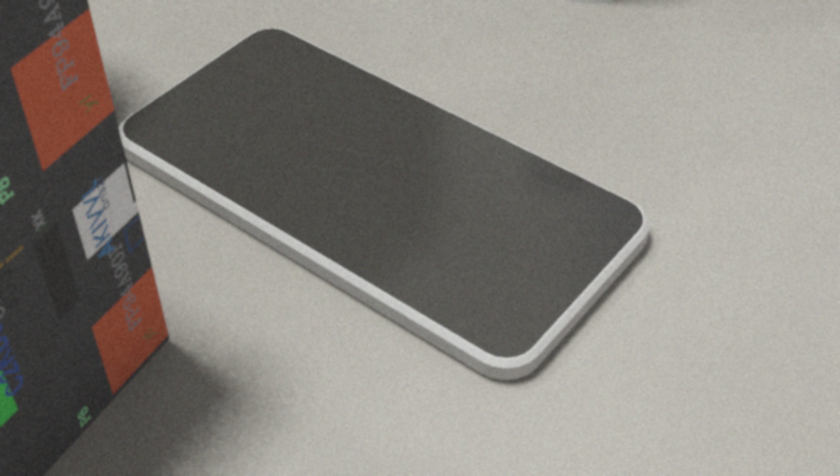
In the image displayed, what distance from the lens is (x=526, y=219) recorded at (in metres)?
0.34

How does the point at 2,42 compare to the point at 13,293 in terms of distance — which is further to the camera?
the point at 13,293

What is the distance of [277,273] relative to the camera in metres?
0.33

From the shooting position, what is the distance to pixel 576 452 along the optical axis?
29.0 centimetres

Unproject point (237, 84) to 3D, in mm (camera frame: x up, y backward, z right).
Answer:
(50, -378, -59)

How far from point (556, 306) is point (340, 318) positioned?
5.9 cm

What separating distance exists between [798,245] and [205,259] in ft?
0.56

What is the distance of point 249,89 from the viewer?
37.6 cm

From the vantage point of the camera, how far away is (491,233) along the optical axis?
13.03 inches

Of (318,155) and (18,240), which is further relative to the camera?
(318,155)

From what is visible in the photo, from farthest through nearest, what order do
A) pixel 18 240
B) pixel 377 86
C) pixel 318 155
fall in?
pixel 377 86 → pixel 318 155 → pixel 18 240

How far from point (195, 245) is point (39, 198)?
0.10 meters

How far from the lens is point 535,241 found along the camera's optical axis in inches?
12.94

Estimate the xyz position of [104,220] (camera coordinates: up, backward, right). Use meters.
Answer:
(0.004, -0.269, -0.073)

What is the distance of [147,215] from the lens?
34.8 centimetres

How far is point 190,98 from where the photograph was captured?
37.3cm

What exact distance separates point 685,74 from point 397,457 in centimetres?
18.0

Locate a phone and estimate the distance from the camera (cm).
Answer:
[391, 198], 34.1 cm
